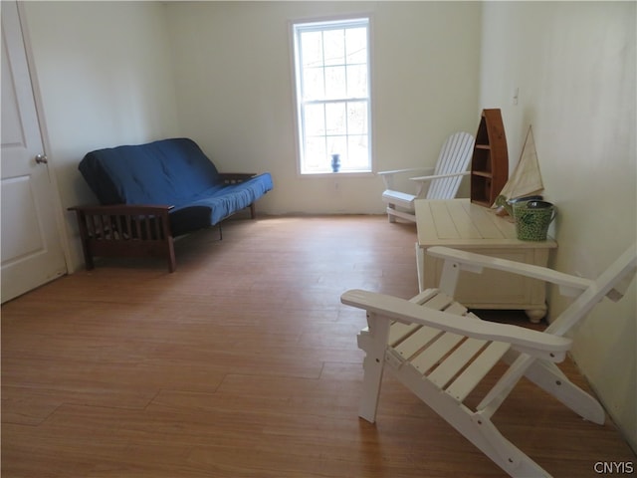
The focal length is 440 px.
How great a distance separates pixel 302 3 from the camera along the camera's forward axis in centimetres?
445

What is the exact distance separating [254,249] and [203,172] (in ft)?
4.14

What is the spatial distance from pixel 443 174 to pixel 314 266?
1.60 m

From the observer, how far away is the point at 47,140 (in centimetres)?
310

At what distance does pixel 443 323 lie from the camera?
3.82 ft

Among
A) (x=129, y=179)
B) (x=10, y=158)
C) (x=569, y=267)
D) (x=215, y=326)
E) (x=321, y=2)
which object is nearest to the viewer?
(x=569, y=267)

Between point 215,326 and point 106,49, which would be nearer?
point 215,326

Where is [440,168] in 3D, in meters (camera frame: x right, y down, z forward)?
(1.21, -0.70, 4.40)

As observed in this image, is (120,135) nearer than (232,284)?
No

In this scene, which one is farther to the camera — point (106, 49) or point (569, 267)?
point (106, 49)

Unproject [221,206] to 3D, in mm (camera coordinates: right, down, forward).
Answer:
(-757, -252, 3453)

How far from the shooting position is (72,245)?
3350 millimetres

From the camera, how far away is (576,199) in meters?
1.86

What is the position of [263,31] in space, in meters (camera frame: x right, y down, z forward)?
(-0.57, -2.15, 4.59)

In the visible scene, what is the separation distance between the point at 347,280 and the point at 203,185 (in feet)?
6.99

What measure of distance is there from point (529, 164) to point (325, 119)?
281 cm

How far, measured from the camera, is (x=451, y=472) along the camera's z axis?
51.8 inches

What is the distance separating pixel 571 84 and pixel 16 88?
321cm

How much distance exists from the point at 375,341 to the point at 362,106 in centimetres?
377

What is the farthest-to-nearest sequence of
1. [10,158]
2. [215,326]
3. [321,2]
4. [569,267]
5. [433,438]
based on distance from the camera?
[321,2] > [10,158] > [215,326] > [569,267] > [433,438]

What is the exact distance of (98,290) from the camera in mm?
2936

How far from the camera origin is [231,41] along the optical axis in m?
4.68

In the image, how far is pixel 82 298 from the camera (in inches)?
110
